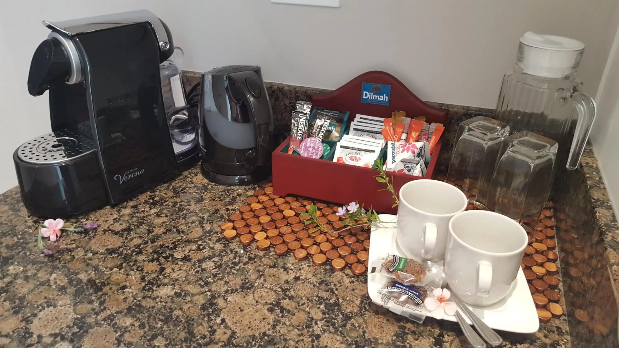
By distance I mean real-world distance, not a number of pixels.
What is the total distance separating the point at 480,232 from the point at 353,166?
10.2 inches

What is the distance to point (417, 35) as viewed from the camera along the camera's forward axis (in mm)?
856

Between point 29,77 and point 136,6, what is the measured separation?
1.28 ft

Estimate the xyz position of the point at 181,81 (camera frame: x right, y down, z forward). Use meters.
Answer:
(-0.30, -0.21, 0.96)

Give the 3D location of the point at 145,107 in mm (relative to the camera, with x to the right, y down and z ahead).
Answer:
(-322, -132, 818)

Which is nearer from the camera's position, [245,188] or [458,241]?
[458,241]

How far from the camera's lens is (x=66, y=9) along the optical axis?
110 cm

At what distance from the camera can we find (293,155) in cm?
80

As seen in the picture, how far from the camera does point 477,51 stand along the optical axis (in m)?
0.83

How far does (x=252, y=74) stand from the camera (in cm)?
83

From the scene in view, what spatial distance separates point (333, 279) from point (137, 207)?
43cm

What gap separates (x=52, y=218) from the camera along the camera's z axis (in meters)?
0.78

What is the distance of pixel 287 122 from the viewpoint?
1013mm

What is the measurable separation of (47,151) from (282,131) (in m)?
0.49

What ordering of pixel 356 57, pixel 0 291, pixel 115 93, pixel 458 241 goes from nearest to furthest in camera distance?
pixel 458 241, pixel 0 291, pixel 115 93, pixel 356 57

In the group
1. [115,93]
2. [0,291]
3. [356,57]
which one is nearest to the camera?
[0,291]

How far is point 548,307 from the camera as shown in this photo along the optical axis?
593 mm

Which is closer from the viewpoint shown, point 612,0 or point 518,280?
point 518,280

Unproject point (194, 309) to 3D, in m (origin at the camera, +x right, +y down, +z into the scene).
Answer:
(-0.17, 0.20, 0.60)

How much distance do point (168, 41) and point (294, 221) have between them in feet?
1.41

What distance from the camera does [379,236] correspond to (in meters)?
0.71

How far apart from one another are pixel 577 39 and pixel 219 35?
75 cm

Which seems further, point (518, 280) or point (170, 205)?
point (170, 205)
